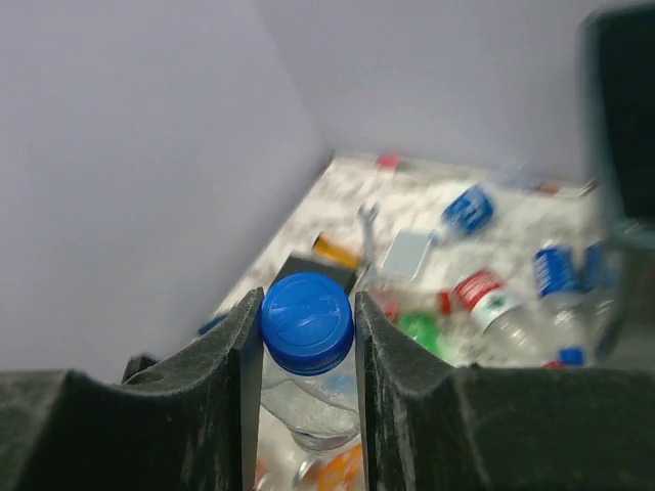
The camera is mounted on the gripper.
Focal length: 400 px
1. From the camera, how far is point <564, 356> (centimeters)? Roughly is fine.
~52 cm
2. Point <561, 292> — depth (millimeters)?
~550 mm
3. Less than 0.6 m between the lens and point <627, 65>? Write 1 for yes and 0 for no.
1
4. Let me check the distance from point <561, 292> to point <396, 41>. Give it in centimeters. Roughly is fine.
~48 cm
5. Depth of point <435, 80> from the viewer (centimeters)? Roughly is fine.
~70 cm
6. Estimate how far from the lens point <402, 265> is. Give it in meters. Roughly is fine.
~0.72 m
